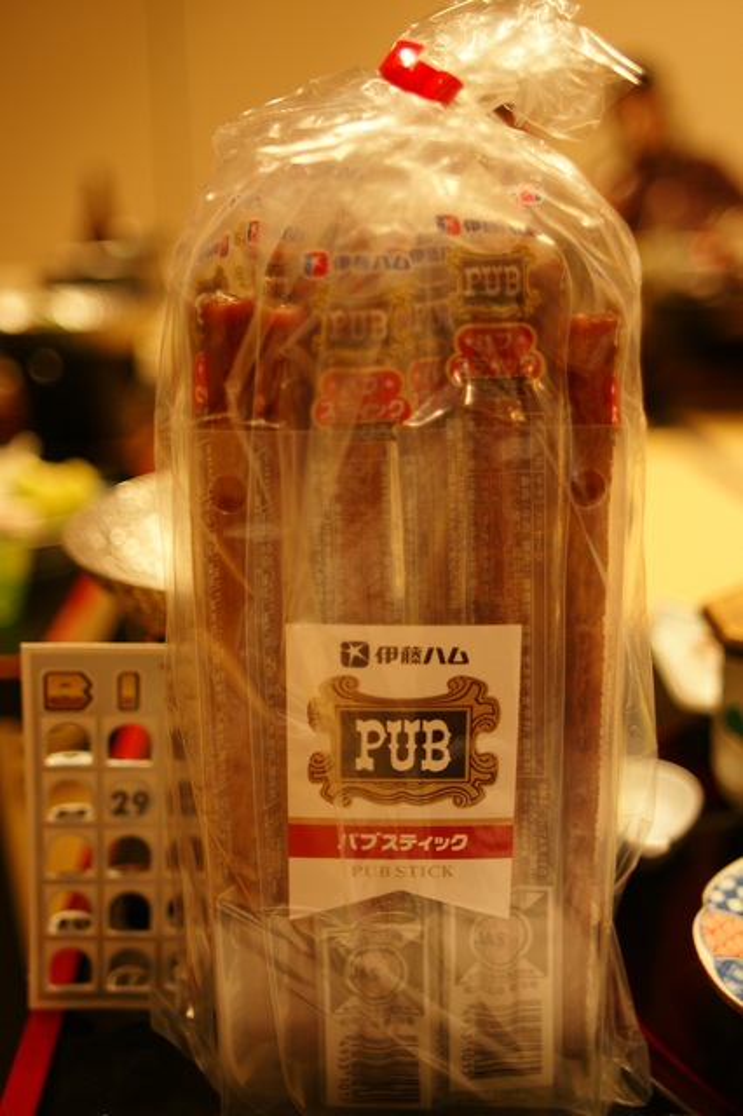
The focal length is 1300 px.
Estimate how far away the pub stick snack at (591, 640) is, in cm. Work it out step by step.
Edge pixels: (595, 315), (576, 1059)
Physical span ≈ 18.8 cm
Span in pixels = √((595 - 576)² + (1059 - 315)²) = 744 px
Depth = focal length · physical span / span in pixels = 1300 · 18.8 / 744 = 32.8 cm
